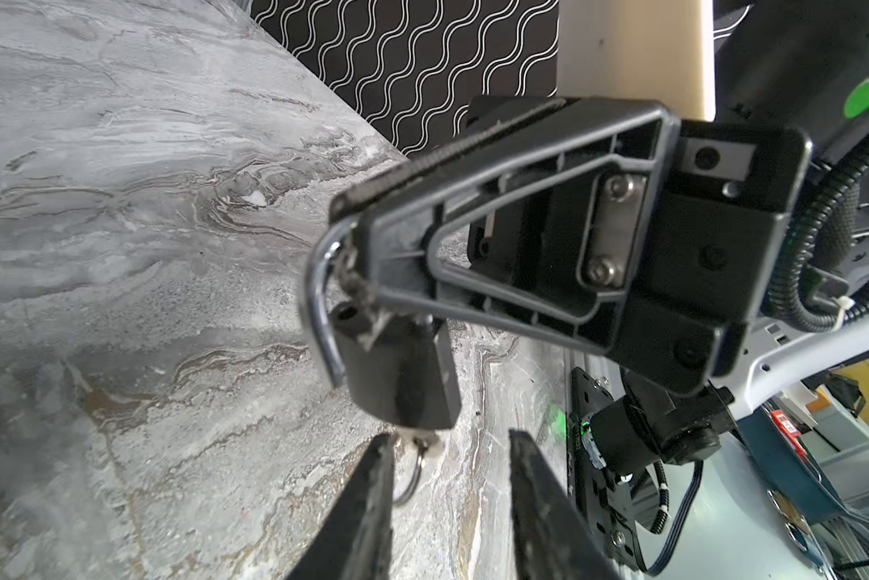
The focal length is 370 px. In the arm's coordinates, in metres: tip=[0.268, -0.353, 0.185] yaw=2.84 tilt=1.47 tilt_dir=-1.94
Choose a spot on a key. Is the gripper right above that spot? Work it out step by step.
Key: at (426, 444)
Spot straight below the gripper: below the image
Gap right in the image ≈ -0.004 m
Gap up in the image ≈ 0.004 m
Image right, in the arm's axes = (cos(yaw), sin(yaw)) = (cos(2.84), sin(2.84)) = (-0.955, 0.297)
Image up, in the arm's axes = (-sin(yaw), cos(yaw)) = (-0.297, -0.955)
Move = gap right * image right + gap up * image up = -0.004 * (-0.955, 0.297) + 0.004 * (-0.297, -0.955) = (0.003, -0.005) m
New position = tip + move = (0.268, -0.353) + (0.003, -0.005) = (0.271, -0.358) m
Length of the move = sqrt(0.003^2 + (-0.005)^2) = 0.006 m
Lined up (within 0.02 m)? 0.006 < 0.02, so yes
